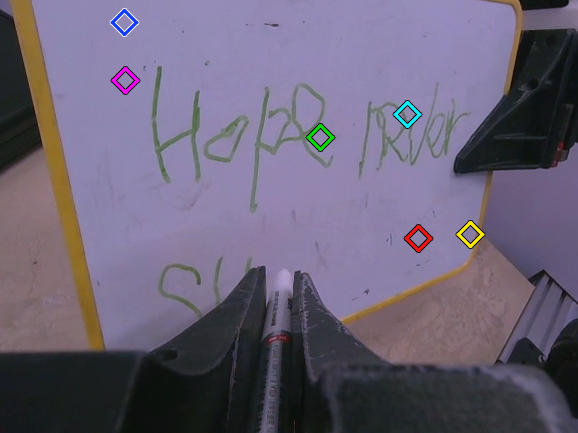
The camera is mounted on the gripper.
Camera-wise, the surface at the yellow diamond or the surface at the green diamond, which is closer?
The surface at the green diamond

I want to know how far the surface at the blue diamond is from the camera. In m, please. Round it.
0.15 meters

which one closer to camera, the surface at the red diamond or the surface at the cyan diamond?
The surface at the cyan diamond

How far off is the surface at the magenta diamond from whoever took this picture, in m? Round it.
0.15 meters

